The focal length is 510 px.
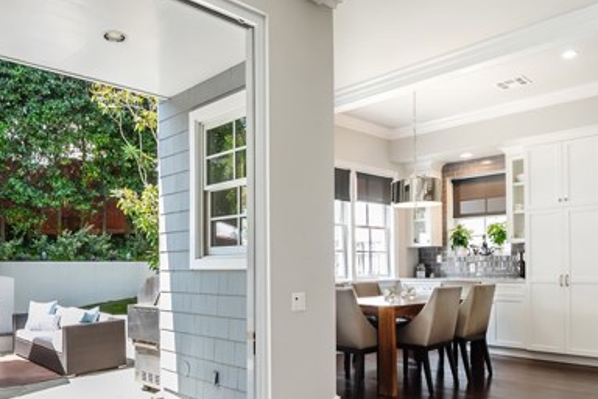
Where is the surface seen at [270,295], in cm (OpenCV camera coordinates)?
(-17, 55, 286)

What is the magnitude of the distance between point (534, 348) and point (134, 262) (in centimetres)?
496

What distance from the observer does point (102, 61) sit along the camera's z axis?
13.4 feet

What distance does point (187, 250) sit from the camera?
4629 millimetres

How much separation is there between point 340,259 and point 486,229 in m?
2.10

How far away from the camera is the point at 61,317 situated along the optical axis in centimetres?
568

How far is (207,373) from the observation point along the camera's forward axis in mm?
4245

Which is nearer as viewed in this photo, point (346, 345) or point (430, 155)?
point (346, 345)

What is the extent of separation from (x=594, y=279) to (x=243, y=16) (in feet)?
15.5

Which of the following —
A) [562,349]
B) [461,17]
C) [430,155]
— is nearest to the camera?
[461,17]

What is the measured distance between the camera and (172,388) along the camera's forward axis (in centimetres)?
462

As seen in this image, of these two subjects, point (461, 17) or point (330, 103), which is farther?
point (461, 17)

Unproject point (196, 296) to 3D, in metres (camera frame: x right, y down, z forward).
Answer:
(-0.91, 0.87, 4.45)

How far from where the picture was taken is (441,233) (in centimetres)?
756

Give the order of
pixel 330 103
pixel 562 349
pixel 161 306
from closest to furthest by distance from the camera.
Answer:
pixel 330 103
pixel 161 306
pixel 562 349

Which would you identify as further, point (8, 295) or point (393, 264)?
point (393, 264)

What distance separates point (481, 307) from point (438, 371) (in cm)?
74

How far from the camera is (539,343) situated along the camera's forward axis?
5.96 metres

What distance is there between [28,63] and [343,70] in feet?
9.07

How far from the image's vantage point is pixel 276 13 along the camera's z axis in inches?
122

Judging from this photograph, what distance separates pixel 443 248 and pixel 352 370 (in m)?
2.91

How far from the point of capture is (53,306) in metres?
5.71

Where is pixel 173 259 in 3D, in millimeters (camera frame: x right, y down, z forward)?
(-1208, 579, 4794)
